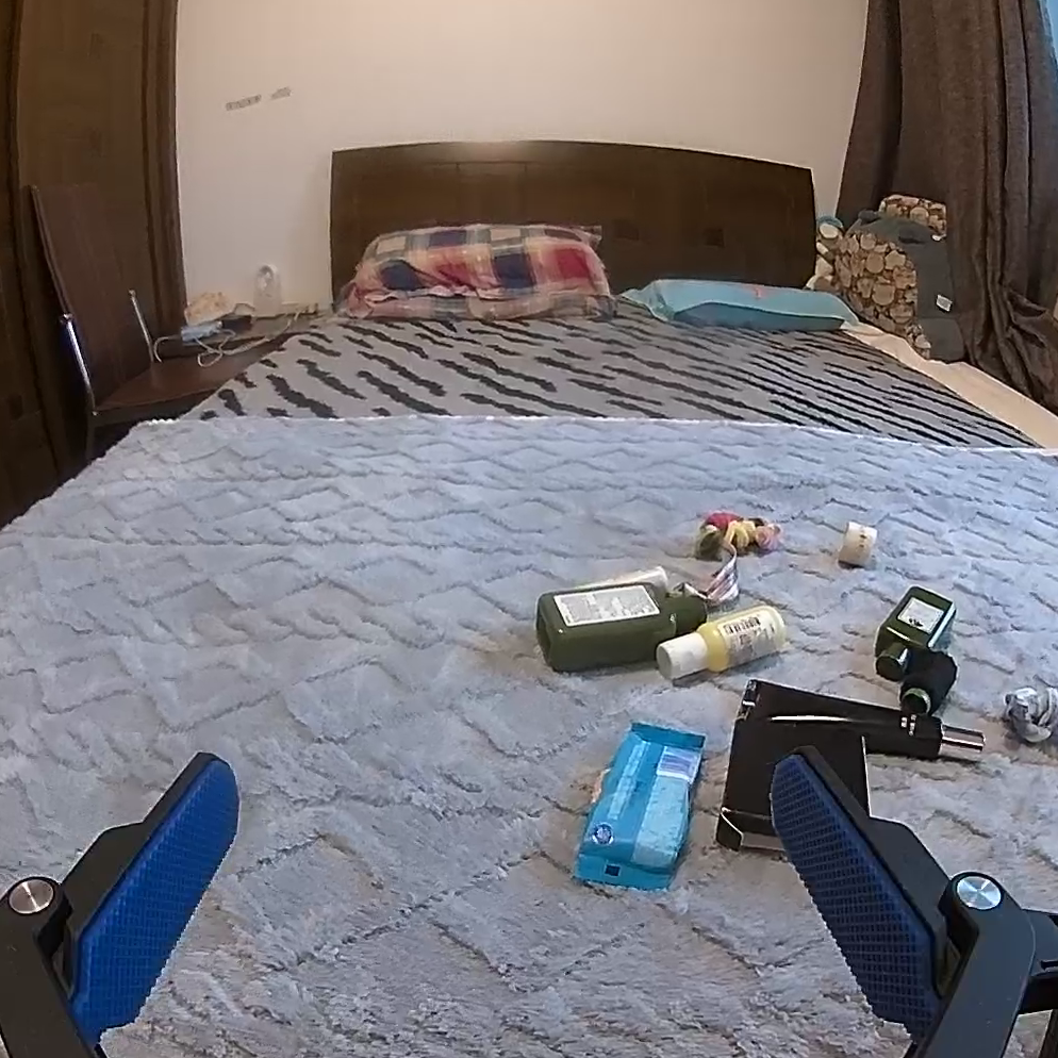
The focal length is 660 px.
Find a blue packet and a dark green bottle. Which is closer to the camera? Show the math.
Blue packet: pixel (642, 815), depth ≈ 26.6 cm
Dark green bottle: pixel (594, 628), depth ≈ 37.7 cm
Depths: 26.6 < 37.7
Closer: blue packet
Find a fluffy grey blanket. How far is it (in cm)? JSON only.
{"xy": [393, 1012], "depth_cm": 20.4}
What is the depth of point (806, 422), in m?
0.844
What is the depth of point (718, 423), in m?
0.770
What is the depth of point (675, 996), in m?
0.209
